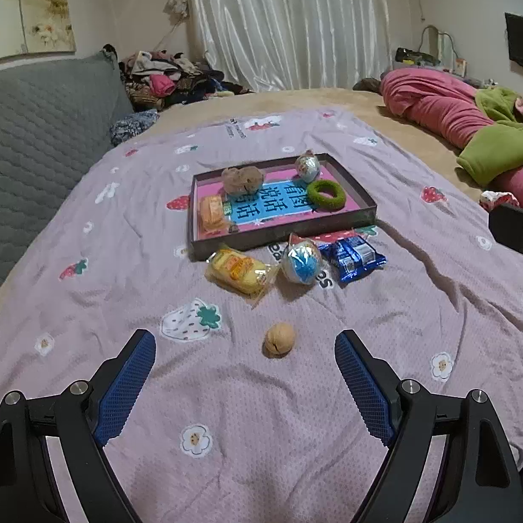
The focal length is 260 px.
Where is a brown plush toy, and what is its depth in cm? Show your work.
Position in the image: (238, 180)
Opposite edges: (223, 183), (263, 179)
Span in pixels = √((263 - 223)² + (183 - 179)²) = 40 px
True span ≈ 7.6 cm
Depth = focal length · true span / span in pixels = 260 · 7.6 / 40 = 49.4 cm
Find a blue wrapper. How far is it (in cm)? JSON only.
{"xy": [352, 255], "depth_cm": 31.6}
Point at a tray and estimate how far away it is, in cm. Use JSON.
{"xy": [260, 217], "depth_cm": 45.1}
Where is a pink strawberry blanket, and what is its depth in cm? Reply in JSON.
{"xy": [231, 433], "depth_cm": 20.5}
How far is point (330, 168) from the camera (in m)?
0.536
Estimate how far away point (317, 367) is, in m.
0.240
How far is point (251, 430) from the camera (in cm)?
20.5
